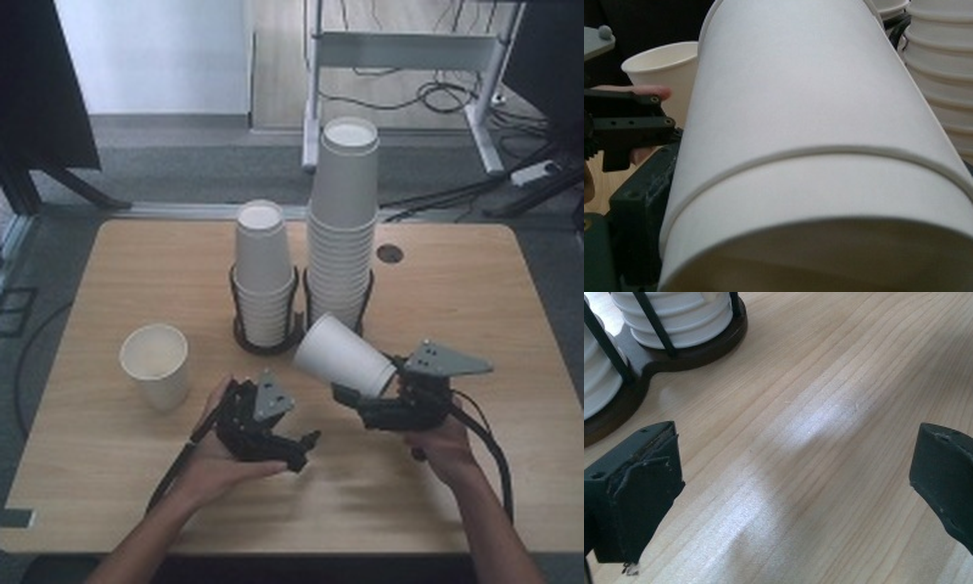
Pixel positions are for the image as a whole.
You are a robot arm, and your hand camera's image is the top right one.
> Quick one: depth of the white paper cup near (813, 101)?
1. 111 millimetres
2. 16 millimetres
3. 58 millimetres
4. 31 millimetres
3.
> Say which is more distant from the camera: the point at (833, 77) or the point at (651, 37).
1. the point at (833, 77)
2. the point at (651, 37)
2.
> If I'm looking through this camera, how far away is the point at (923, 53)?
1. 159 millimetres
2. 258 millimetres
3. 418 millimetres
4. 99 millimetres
1.
